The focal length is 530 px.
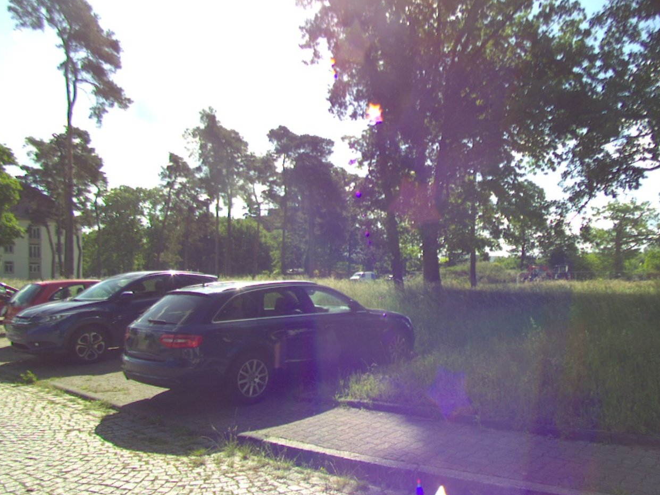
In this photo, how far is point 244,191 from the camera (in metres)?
70.2

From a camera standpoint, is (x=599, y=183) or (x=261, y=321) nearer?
(x=261, y=321)

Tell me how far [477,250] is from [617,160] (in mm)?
15355

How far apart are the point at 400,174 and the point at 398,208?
1.80 metres

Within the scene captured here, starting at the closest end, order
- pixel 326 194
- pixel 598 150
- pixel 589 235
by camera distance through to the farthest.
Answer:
pixel 598 150 → pixel 589 235 → pixel 326 194

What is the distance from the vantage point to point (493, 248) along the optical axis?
33.0 m

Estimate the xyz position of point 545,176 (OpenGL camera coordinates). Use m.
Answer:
(13.80, 4.41, -33.04)

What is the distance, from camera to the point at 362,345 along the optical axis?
771cm

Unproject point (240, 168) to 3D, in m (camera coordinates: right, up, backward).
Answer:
(-10.87, 9.40, -67.03)

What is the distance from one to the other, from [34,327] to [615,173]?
19800 millimetres

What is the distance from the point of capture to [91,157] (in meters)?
62.2

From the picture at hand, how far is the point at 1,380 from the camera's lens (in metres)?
8.48

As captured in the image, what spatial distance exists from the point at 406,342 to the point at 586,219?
45.8 ft

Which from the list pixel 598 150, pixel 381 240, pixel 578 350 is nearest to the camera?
pixel 578 350

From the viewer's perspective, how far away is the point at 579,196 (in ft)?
64.9

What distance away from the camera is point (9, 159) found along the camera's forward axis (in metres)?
68.3

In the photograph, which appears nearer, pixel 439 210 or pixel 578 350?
pixel 578 350

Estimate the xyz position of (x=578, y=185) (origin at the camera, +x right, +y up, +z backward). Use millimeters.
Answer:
(9491, 2281, -19627)

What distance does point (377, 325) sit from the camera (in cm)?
795

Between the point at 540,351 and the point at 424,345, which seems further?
the point at 424,345

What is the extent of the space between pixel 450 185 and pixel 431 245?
4241 mm

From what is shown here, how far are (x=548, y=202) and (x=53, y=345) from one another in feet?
62.7

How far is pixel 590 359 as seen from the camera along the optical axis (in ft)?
19.4
